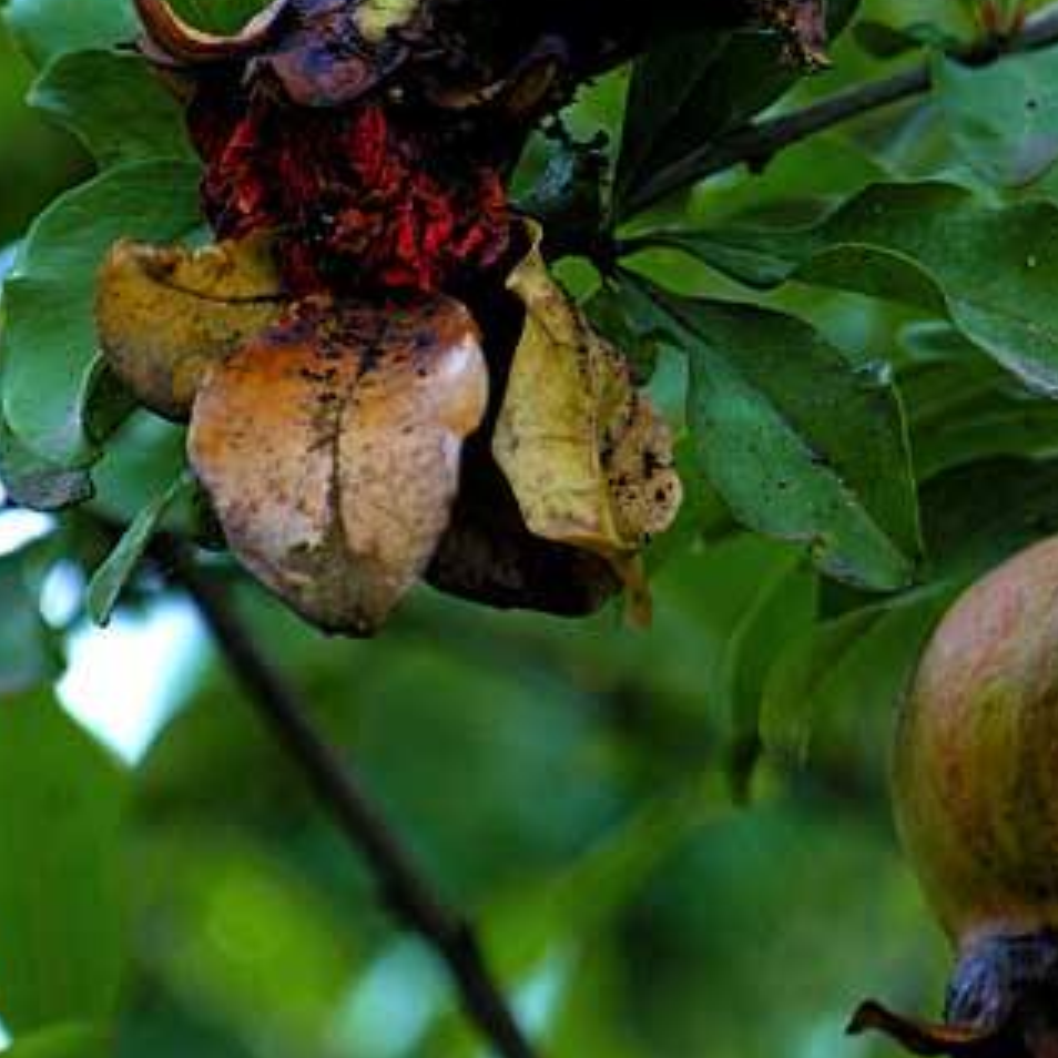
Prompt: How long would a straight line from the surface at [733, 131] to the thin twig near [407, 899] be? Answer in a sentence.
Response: The direct distance between the surface at [733, 131] and the thin twig near [407, 899] works out to 0.192 m.

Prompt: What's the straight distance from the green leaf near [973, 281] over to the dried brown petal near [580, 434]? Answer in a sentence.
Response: Between the green leaf near [973, 281] and the dried brown petal near [580, 434], the distance is 0.088 m.

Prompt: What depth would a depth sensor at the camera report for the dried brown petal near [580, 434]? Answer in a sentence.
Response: In camera coordinates, the dried brown petal near [580, 434] has a depth of 0.541 m.

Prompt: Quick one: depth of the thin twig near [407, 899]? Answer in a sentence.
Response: The range from the camera to the thin twig near [407, 899] is 0.777 m.

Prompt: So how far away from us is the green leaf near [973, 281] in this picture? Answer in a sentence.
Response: Along the camera's viewing axis, the green leaf near [973, 281] is 0.613 m out.

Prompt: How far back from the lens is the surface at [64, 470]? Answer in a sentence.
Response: The range from the camera to the surface at [64, 470] is 0.586 m.

